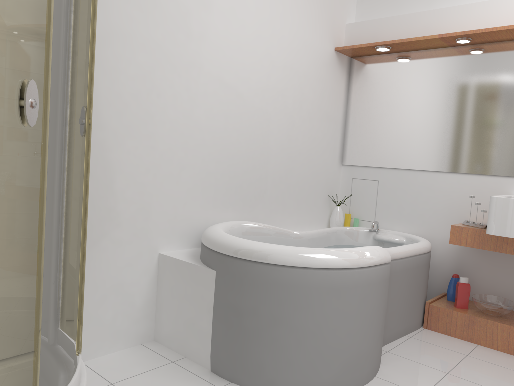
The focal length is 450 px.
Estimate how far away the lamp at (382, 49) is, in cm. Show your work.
Endpoints: (375, 48), (390, 48)
Physical size ≈ 11.2 cm
Apparent size = 390 - 375 = 15 px
Distance = focal length * physical size / apparent size = 450 * 11.2 / 15 = 336.0 cm
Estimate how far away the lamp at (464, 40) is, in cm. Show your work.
Endpoints: (455, 41), (471, 40)
Physical size ≈ 10.3 cm
Apparent size = sqrt((471 - 455)^2 + (41 - 40)^2) = 16 px
Distance = focal length * physical size / apparent size = 450 * 10.3 / 16 = 289.7 cm
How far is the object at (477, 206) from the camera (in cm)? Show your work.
Endpoints: (474, 196), (466, 225)
Physical size ≈ 19.3 cm
Apparent size = sqrt((474 - 466)^2 + (225 - 196)^2) = 30 px
Distance = focal length * physical size / apparent size = 450 * 19.3 / 30 = 289.5 cm
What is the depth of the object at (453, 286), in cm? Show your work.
Endpoints: (455, 274), (449, 301)
Physical size ≈ 18.7 cm
Apparent size = sqrt((455 - 449)^2 + (301 - 274)^2) = 28 px
Distance = focal length * physical size / apparent size = 450 * 18.7 / 28 = 300.5 cm
